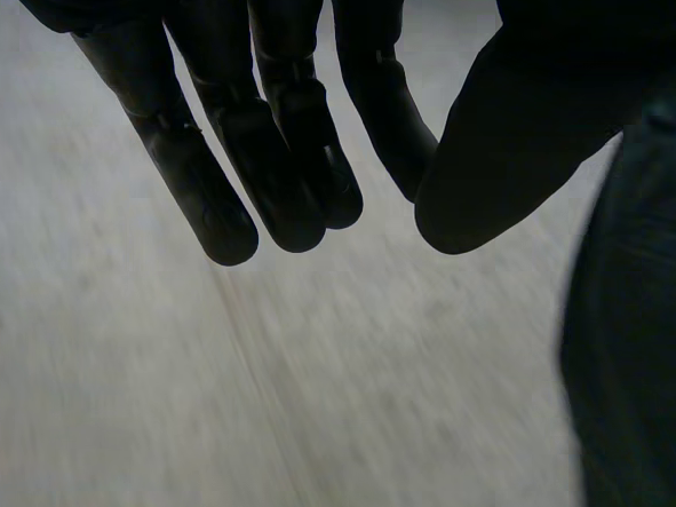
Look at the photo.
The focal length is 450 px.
> please estimate depth for the spot at (248, 474)
No need to be exact.
about 52 cm
> What's the camera's distance to the spot at (367, 499)? No need to be exact.
about 54 cm
> For this photo, is the spot at (73, 367) or the spot at (446, 290) closer to the camera?
the spot at (73, 367)
> Which is more close to camera, the spot at (285, 505) or the spot at (532, 355)?
the spot at (285, 505)
> depth from camera for the spot at (518, 373)
No need to be exact.
about 69 cm
> How far is the spot at (532, 355) located from the spot at (285, 505)? No need to be exact.
about 45 cm
